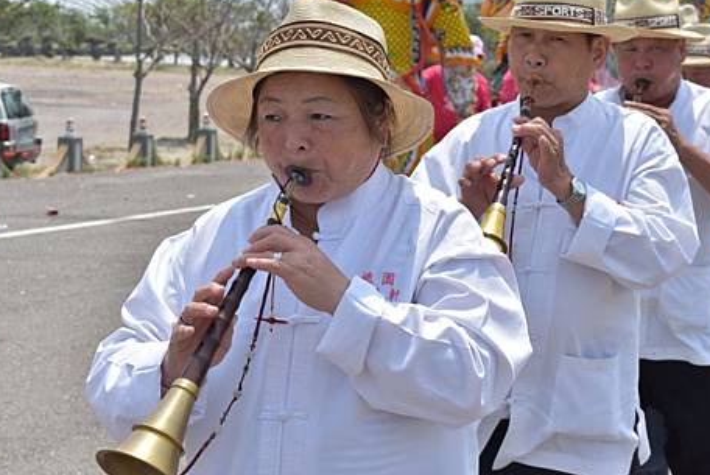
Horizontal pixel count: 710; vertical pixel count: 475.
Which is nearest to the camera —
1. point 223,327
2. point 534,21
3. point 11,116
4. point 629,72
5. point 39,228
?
point 223,327

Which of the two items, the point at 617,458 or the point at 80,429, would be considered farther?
the point at 80,429

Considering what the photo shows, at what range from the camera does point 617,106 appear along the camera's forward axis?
424 cm

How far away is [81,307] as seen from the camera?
10037 mm

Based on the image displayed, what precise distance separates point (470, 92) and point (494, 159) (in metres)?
3.66

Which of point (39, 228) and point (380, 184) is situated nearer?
point (380, 184)

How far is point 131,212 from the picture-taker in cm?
1552

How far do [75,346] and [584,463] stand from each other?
5.43m

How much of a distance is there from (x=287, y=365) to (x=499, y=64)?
26.3ft

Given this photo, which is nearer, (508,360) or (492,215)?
(508,360)

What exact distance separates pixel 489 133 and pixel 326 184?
1.48 meters

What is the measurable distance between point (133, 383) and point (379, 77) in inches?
26.9

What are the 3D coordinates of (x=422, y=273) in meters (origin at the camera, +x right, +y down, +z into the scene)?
(0.12, 0.06, 2.77)

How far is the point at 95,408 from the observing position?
276cm

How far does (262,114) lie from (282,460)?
0.61 meters

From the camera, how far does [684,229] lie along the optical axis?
404 centimetres

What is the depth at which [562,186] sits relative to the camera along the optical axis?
3.78 m

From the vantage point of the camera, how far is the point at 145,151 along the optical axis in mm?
23021

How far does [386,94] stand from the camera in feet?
9.36

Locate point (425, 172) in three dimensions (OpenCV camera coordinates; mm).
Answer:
(190, -175, 4208)

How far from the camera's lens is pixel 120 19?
3439 cm

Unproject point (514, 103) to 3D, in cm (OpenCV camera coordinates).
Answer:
(43, -36, 424)

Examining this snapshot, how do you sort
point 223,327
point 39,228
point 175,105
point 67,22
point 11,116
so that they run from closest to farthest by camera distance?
point 223,327 < point 39,228 < point 11,116 < point 175,105 < point 67,22
